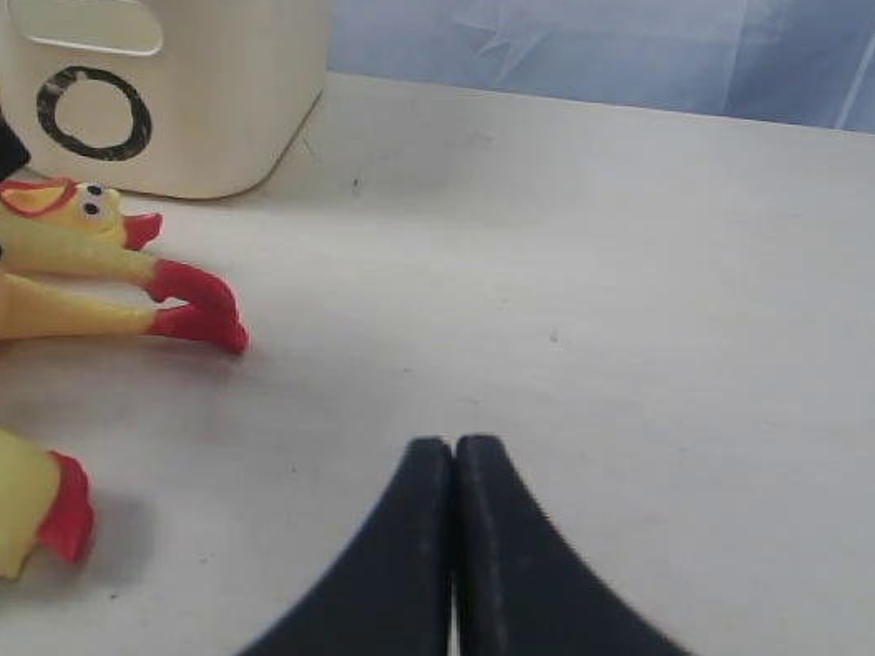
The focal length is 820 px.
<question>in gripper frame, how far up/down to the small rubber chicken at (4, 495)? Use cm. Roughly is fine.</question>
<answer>9 centimetres down</answer>
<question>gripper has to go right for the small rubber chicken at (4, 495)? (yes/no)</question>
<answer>No</answer>
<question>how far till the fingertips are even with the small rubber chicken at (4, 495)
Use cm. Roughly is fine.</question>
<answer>13 centimetres</answer>
